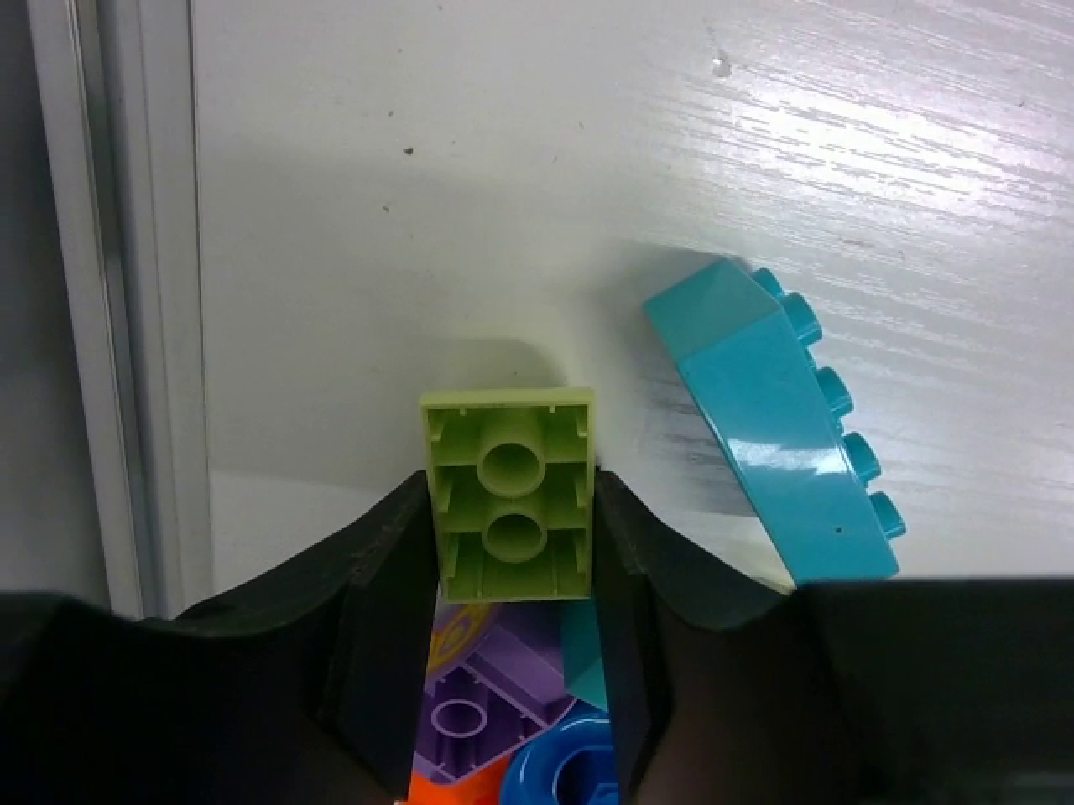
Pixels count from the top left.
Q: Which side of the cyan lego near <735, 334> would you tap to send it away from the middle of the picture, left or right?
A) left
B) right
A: A)
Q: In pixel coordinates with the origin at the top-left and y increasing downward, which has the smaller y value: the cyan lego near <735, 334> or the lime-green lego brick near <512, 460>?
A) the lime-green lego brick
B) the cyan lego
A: B)
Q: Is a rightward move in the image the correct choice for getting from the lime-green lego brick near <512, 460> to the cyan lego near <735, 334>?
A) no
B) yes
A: B)
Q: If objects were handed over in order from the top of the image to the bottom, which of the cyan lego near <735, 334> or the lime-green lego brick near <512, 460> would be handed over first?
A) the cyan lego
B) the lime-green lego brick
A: A)
